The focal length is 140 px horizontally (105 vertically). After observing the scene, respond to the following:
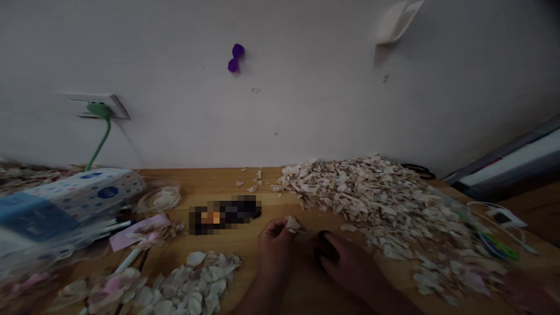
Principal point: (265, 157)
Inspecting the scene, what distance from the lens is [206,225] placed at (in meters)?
0.33

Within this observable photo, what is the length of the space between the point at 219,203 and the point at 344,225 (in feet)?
1.05

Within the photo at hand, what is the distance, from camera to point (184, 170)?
20.09 inches

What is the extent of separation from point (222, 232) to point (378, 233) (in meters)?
0.38

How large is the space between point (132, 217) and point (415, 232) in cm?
70.6

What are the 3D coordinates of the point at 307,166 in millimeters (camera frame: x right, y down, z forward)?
(157, 47, 523)

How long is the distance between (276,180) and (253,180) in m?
0.08

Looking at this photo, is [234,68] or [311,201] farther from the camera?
[311,201]

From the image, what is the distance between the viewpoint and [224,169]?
1.729 feet

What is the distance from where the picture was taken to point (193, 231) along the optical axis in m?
0.32

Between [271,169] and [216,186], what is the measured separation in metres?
0.21

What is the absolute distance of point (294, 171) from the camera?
0.51 m

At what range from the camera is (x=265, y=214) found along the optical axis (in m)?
0.38

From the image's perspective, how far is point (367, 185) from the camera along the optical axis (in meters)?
0.43

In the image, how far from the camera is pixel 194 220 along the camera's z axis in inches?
12.80

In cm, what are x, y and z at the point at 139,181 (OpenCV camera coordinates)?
(-34.1, 8.7, 37.4)

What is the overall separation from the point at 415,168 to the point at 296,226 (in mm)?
683

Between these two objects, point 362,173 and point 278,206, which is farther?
point 362,173

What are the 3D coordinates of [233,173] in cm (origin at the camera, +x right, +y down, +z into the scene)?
(-11.6, 7.9, 50.7)

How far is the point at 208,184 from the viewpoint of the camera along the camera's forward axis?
0.45 meters

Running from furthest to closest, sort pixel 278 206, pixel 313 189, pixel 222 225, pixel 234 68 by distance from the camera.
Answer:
pixel 313 189 > pixel 278 206 > pixel 222 225 > pixel 234 68

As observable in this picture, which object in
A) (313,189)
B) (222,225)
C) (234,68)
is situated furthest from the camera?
(313,189)

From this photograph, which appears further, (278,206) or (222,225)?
(278,206)
